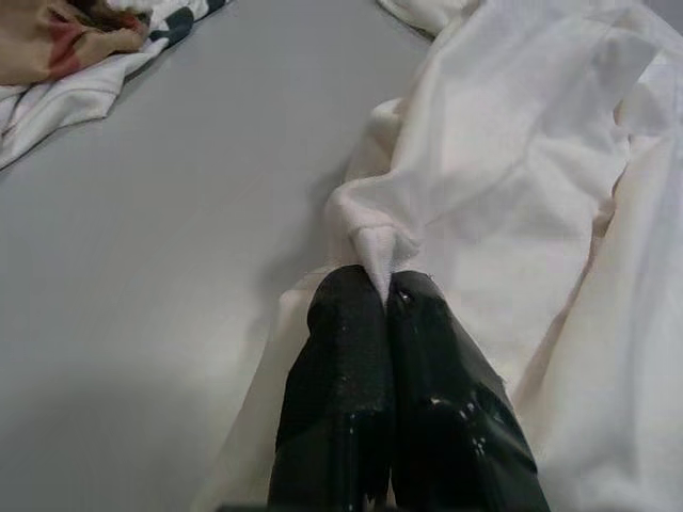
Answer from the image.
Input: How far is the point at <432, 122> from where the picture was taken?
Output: 12.6 cm
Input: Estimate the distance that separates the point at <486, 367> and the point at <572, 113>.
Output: 14.2 cm
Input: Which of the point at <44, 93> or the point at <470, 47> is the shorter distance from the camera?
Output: The point at <470, 47>
